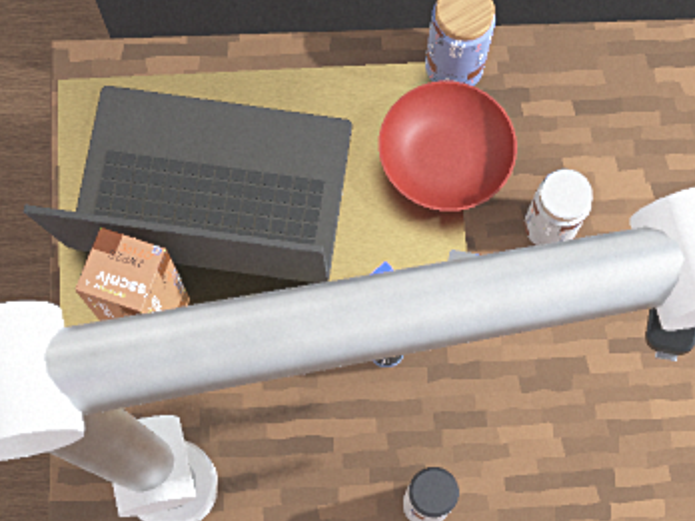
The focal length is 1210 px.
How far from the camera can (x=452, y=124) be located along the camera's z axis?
4.943 ft

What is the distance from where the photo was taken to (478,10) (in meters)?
1.393

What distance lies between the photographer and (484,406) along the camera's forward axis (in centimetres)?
140.9

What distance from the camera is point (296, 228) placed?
1458 millimetres

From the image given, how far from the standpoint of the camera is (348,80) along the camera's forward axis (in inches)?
60.17

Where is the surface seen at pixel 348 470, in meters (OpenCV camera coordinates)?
(0.001, 0.241, 1.387)

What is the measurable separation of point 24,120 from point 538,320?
1.641 m

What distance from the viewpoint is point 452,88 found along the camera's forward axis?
1489mm

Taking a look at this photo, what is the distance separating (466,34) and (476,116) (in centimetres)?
14.0

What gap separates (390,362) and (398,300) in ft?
1.974

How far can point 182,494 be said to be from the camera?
1179 millimetres

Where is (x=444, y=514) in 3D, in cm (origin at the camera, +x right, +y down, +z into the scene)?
(10.0, 26.3, 124.3)

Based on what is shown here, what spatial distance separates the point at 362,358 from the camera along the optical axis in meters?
0.806

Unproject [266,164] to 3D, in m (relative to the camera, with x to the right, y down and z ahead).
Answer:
(-0.097, -0.115, 1.483)

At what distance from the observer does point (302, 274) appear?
1400mm

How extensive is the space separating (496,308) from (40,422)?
0.985 feet
